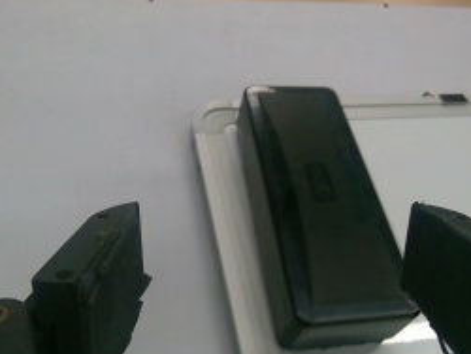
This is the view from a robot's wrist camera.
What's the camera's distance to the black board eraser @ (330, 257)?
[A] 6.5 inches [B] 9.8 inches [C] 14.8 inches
A
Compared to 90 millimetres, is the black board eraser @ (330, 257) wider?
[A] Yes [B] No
B
